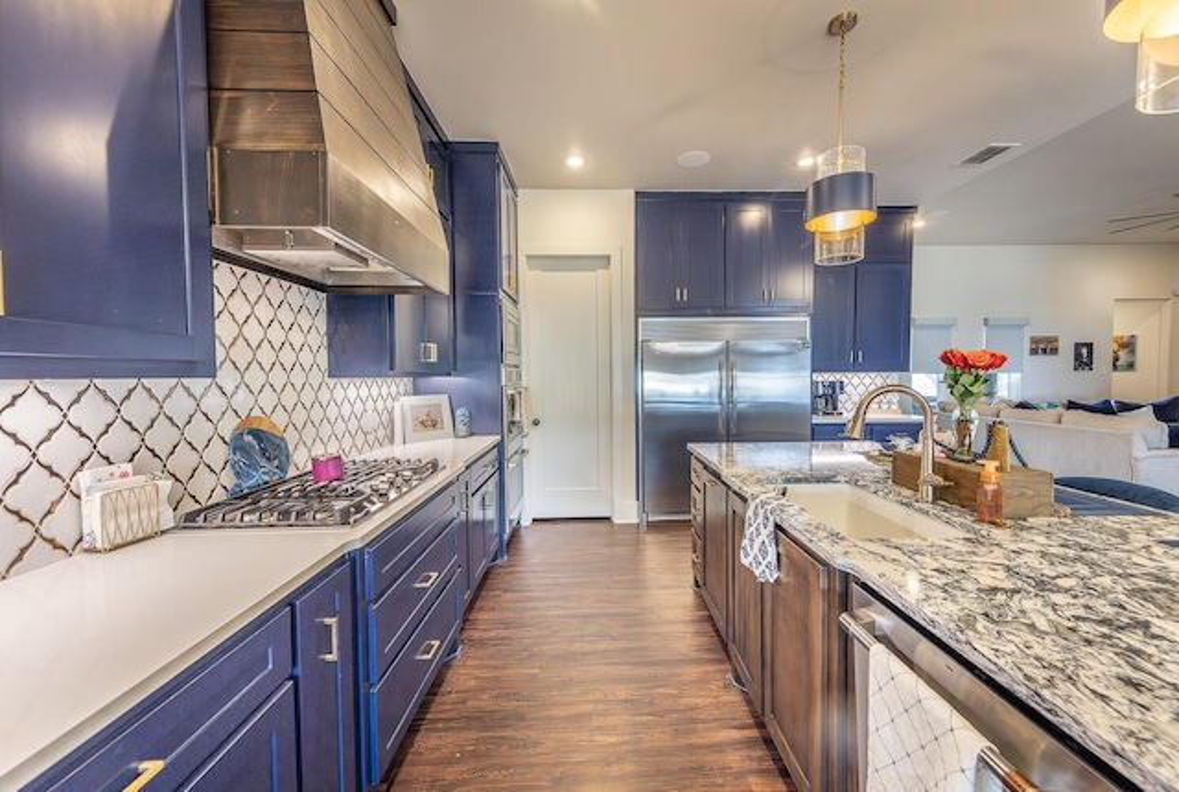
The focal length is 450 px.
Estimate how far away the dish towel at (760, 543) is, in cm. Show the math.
Edges: (760, 493), (759, 582)
Real size ~ 29.2 cm
Size in the image = sqrt((760 - 759)**2 + (582 - 493)**2) = 89 px
Depth = focal length * real size / size in the image = 450 * 29.2 / 89 = 147.6 cm
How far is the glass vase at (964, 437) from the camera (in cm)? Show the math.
Edges: (964, 406), (965, 461)
Real size ~ 18.3 cm
Size in the image = sqrt((965 - 964)**2 + (461 - 406)**2) = 55 px
Depth = focal length * real size / size in the image = 450 * 18.3 / 55 = 149.7 cm
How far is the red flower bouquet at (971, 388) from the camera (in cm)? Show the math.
Edges: (996, 351), (957, 456)
Real size ~ 36.8 cm
Size in the image = sqrt((996 - 957)**2 + (456 - 351)**2) = 112 px
Depth = focal length * real size / size in the image = 450 * 36.8 / 112 = 147.9 cm
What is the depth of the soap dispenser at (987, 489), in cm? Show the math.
Edges: (989, 459), (989, 524)
Real size ~ 17.4 cm
Size in the image = 524 - 459 = 65 px
Depth = focal length * real size / size in the image = 450 * 17.4 / 65 = 120.5 cm
